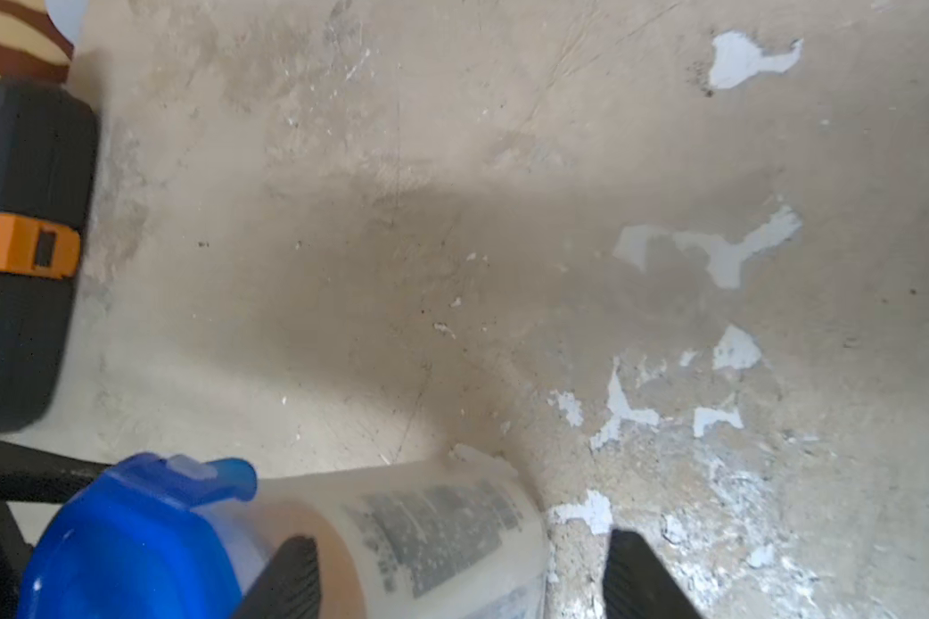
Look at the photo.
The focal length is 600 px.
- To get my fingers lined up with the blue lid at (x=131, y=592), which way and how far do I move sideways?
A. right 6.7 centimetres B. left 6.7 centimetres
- B
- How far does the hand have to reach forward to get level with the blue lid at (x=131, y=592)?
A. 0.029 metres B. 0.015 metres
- B
